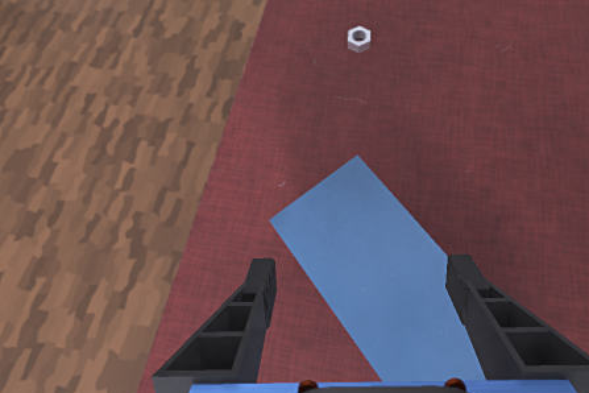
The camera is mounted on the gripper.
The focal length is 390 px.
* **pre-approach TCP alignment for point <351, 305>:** 0 in to the left and 1 in down
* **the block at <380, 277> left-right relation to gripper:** right
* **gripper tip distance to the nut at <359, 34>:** 10 in
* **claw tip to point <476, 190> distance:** 7 in
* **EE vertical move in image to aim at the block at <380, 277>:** down
